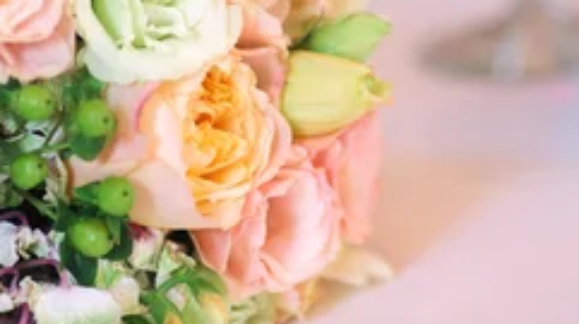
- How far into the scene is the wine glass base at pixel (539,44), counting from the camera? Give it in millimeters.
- About 771 mm
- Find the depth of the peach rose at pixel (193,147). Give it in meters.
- About 0.581 m
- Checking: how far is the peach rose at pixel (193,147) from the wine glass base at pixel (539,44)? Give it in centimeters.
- About 22.0 cm
